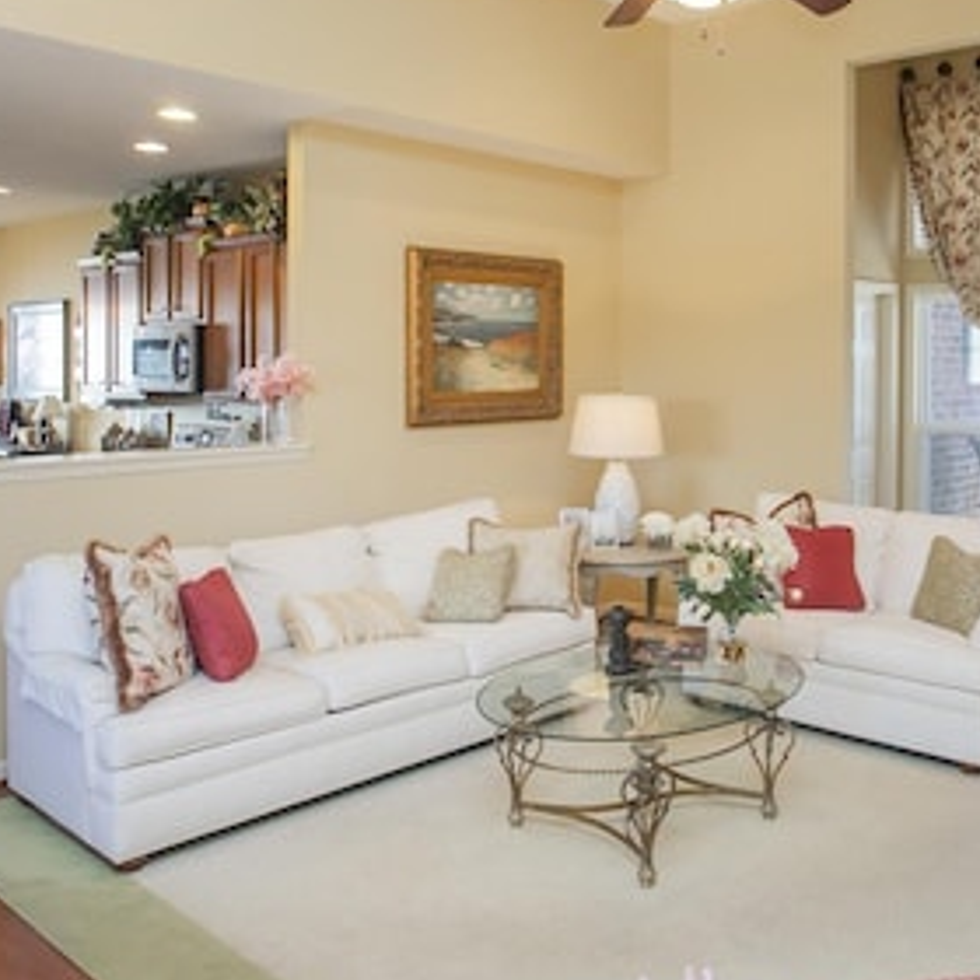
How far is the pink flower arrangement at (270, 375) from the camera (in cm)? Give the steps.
Edge pixels: (238, 389), (311, 370)
Physical size ≈ 35.9 cm
Size in pixels = √((311 − 238)² + (389 − 370)²) = 75 px
Focal length ≈ 1070 px
Distance = focal length × physical size ÷ size in pixels = 1070 × 35.9 ÷ 75 = 512.2 cm
